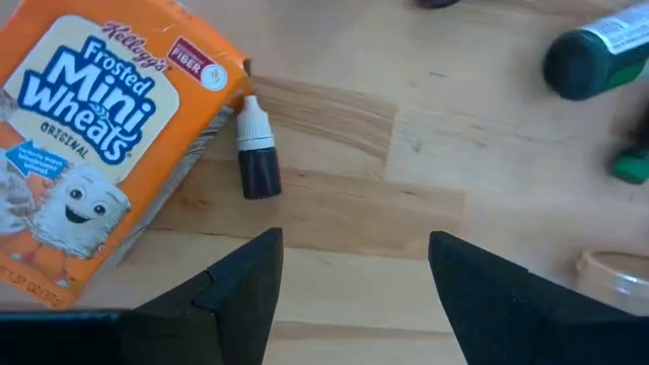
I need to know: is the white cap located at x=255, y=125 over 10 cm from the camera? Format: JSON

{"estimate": true}

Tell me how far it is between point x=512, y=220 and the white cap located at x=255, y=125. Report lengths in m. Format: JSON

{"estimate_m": 0.155}

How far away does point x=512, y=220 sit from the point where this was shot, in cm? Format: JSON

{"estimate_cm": 19.1}

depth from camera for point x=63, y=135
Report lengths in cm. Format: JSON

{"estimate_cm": 11.6}

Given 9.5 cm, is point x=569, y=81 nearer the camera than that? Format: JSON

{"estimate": false}

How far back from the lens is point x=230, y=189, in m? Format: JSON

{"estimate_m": 0.169}

